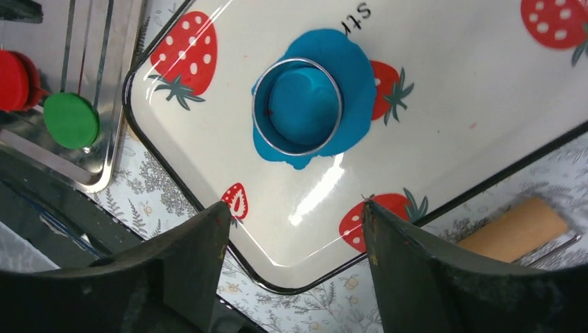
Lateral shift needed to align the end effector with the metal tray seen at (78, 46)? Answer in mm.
left 225mm
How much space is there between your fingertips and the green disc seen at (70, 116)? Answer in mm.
about 310mm
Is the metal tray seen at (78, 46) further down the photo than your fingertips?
no
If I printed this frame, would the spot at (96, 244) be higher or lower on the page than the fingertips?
lower
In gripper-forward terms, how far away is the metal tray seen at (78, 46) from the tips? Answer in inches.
about 8.3in
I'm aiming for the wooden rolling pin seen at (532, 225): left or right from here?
right
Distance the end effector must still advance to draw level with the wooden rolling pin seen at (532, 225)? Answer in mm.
about 25mm
